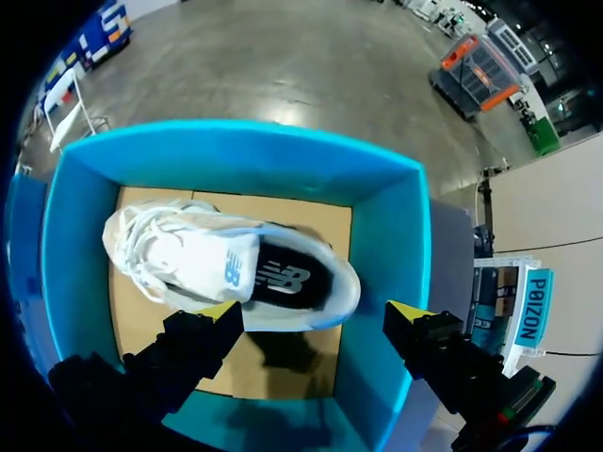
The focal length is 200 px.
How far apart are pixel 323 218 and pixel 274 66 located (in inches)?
64.56

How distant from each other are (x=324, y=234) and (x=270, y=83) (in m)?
1.45

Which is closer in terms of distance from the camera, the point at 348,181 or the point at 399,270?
the point at 399,270

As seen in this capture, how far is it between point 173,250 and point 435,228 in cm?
37.6

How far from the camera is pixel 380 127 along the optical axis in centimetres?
128.8

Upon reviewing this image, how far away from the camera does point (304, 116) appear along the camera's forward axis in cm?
115.5

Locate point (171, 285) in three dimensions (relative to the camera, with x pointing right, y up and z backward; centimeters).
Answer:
(-12.2, -4.7, -13.4)

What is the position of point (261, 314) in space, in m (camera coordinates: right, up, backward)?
(-0.045, -0.071, -0.154)

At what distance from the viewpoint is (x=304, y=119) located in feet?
3.78

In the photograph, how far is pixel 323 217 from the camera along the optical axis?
253 mm

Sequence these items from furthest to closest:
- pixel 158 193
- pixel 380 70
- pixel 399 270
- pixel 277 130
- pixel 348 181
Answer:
pixel 380 70
pixel 158 193
pixel 348 181
pixel 399 270
pixel 277 130

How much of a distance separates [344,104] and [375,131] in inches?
12.00

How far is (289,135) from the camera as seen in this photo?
114 mm

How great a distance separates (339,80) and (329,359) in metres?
1.77

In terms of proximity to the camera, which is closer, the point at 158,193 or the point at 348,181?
the point at 348,181

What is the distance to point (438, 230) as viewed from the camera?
1.012ft

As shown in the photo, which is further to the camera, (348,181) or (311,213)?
(311,213)

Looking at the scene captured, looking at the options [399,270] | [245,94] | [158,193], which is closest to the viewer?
[399,270]

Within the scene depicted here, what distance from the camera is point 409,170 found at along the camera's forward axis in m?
0.14

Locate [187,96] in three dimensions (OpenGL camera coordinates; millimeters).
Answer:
(-934, 999, -983)

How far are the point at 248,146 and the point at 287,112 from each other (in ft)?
4.09

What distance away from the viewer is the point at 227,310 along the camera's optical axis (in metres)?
0.09

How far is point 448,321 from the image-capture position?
0.227 feet
